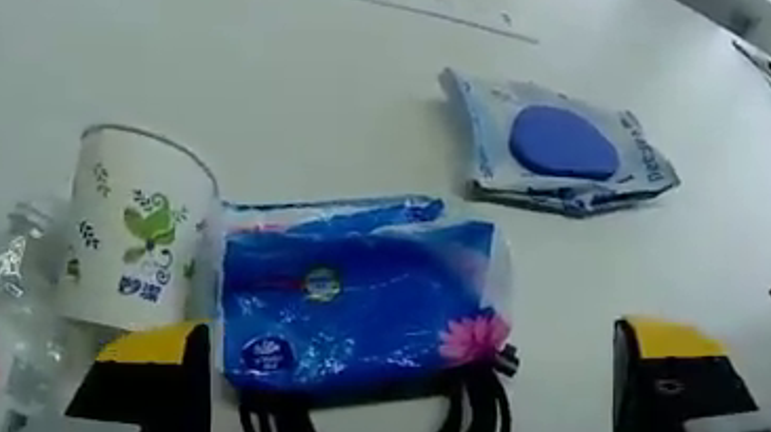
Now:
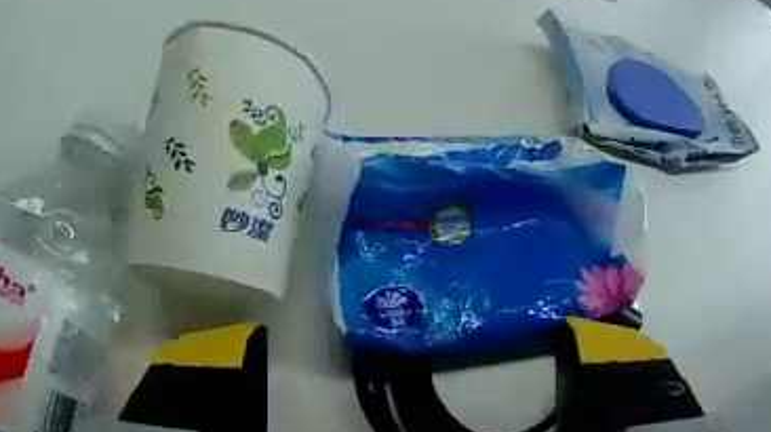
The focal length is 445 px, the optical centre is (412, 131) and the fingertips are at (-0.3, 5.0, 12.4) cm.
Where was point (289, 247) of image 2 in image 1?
[180, 303]
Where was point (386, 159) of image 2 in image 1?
[248, 234]
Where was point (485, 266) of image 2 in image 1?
[352, 319]
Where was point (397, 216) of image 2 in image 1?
[271, 277]
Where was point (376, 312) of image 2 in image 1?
[251, 358]
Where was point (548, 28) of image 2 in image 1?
[447, 84]
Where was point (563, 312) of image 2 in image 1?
[422, 361]
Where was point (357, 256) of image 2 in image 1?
[239, 310]
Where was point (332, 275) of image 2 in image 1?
[217, 326]
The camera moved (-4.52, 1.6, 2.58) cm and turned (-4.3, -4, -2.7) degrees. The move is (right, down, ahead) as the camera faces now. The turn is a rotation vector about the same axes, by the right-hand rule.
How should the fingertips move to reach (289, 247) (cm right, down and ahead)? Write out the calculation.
Same point in image 1: (180, 303)
Lens distortion: too large to triangulate
Depth by eye ≈ 13.0 cm
Right of the camera ≈ -3.8 cm
Down from the camera ≈ 3.6 cm
From the fingertips = (right, down, depth) − fingertips = (-3.8, 3.6, 13.0) − (-0.3, 5.0, 12.4) = (-3.5, -1.4, 0.6) cm
Between the fingers? maybe
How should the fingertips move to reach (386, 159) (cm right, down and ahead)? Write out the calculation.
Same point in image 1: (248, 234)
Lens distortion: too large to triangulate
Depth by eye ≈ 14.9 cm
Right of the camera = (x − centre x) × depth / focal length = (386 − 412) × 14.9 / 445 = -0.9 cm
Down from the camera = (y − centre y) × depth / focal length = (159 − 131) × 14.9 / 445 = 0.9 cm
From the fingertips = (right, down, depth) − fingertips = (-0.9, 0.9, 14.9) − (-0.3, 5.0, 12.4) = (-0.6, -4.1, 2.5) cm
Between the fingers? no
